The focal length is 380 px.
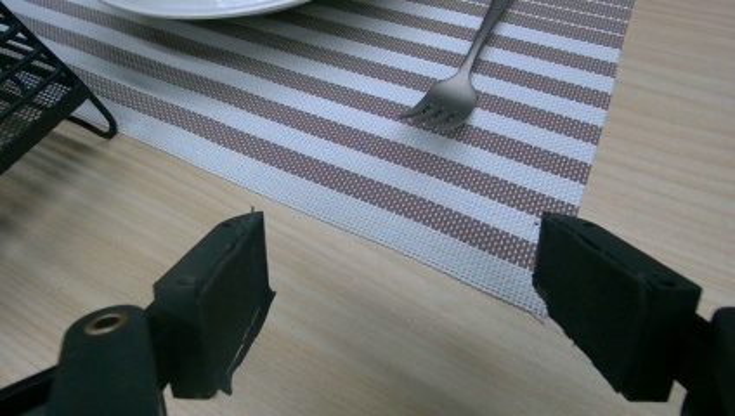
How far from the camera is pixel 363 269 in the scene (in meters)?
0.142

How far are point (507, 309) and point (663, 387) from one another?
0.228 feet

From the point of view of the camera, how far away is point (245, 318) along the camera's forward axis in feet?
0.250

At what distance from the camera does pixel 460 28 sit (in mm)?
208

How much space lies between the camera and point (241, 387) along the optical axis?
0.124m

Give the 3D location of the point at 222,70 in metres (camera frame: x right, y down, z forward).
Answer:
(-0.078, -0.075, 0.204)

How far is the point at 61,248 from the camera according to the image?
15.5 cm

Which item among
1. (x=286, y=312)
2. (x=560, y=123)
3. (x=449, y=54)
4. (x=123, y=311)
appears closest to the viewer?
(x=123, y=311)

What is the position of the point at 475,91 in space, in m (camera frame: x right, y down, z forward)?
(0.052, -0.056, 0.180)

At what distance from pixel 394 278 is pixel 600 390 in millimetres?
73

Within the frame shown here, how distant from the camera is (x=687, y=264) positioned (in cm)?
13.4

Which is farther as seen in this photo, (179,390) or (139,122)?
(139,122)

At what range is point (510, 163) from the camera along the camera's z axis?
0.160 meters

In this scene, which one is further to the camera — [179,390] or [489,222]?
[489,222]

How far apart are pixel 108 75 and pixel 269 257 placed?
0.154 meters

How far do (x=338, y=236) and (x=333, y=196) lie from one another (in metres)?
0.019

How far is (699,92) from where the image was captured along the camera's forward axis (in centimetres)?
17.4

